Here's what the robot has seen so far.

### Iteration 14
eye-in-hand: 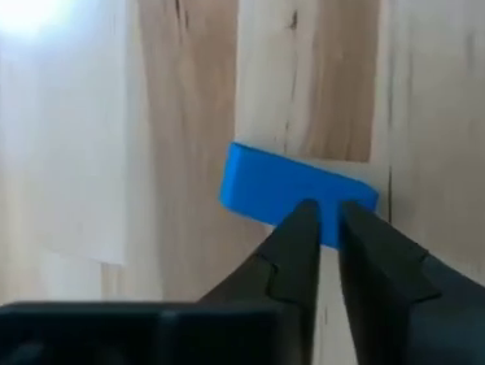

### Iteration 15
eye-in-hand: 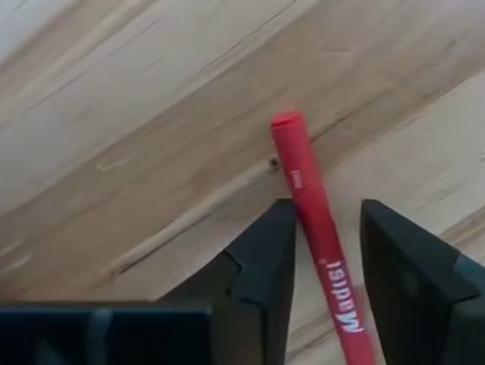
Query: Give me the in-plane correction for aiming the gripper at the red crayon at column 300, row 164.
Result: 0.4 inches to the left / 0.8 inches up
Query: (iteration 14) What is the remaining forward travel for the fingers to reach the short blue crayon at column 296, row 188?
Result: 0.5 inches
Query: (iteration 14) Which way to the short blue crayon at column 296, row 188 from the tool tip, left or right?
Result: Left
